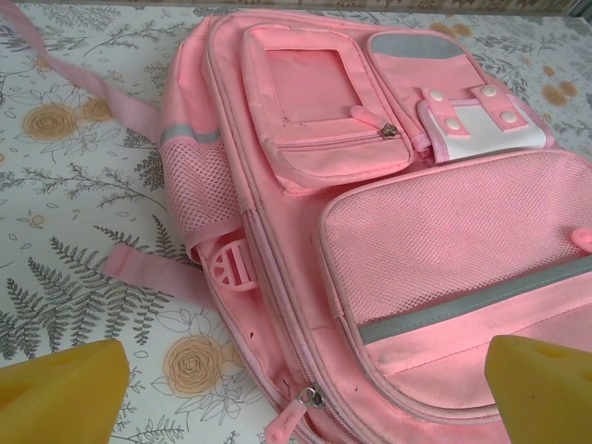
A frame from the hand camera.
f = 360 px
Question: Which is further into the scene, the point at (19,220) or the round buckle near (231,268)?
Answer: The point at (19,220).

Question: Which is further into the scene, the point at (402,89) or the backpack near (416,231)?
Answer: The point at (402,89).

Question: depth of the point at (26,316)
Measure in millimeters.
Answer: 240 millimeters.

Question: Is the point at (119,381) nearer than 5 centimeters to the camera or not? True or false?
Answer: False.

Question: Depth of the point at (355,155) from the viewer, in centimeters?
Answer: 25 centimeters.

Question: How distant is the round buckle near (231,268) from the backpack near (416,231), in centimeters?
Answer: 12 centimeters.

